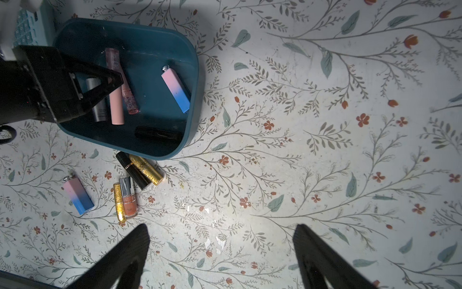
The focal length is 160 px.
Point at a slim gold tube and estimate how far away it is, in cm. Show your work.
Position in the image: (117, 192)
Edges: (116, 183), (122, 222)
Span in pixels = sqrt((122 - 116)^2 + (222 - 183)^2) = 39 px
True span: about 7.1 cm
Depth = focal length * true span / span in pixels = 160 * 7.1 / 39 = 29.1 cm
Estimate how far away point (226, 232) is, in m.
0.287
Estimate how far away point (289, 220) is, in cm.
26.3
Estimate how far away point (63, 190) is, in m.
0.359
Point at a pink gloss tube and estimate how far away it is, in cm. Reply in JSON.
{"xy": [113, 61], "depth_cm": 27.8}
